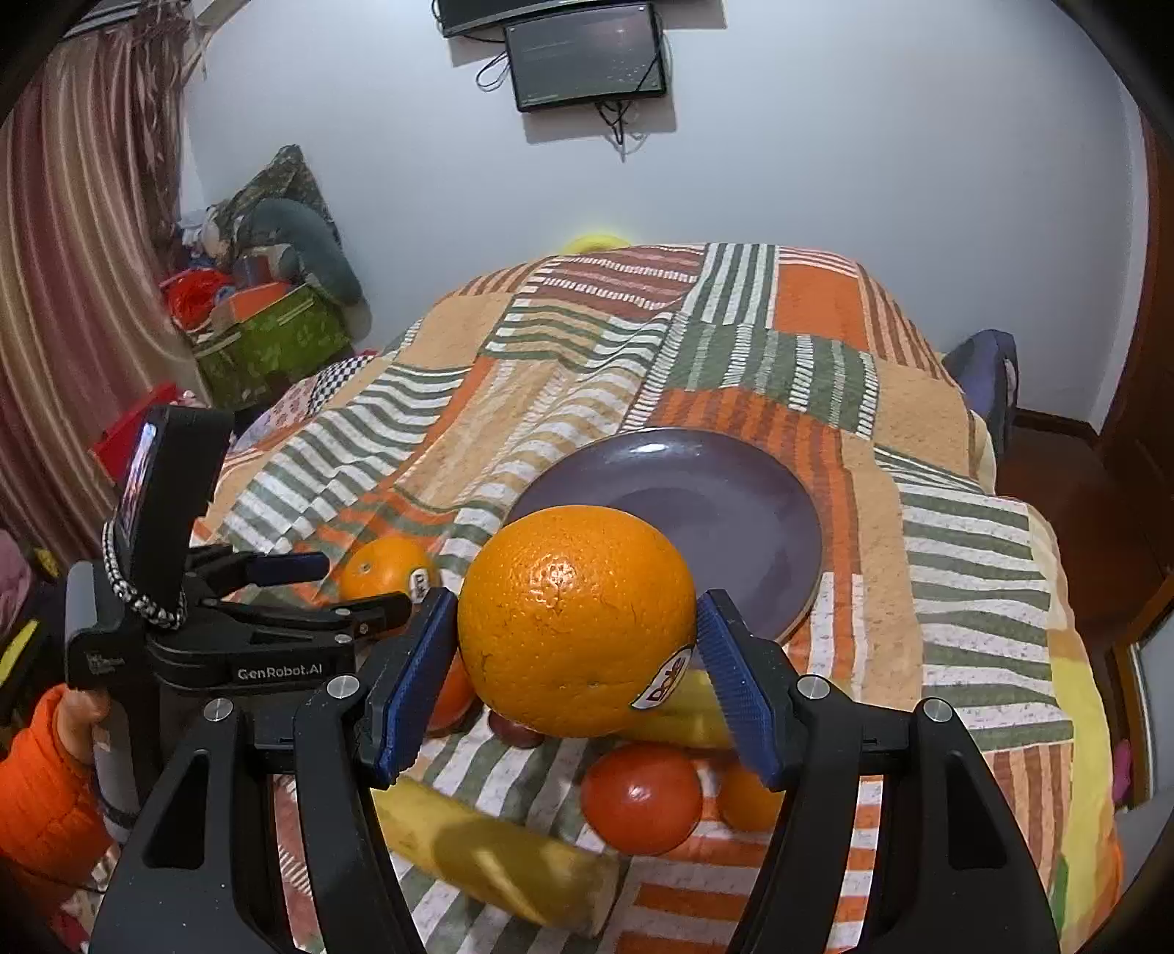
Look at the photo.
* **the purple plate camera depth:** 26.2cm.
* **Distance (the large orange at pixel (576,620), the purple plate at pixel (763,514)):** 19.9cm.
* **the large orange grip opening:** 6.0cm.
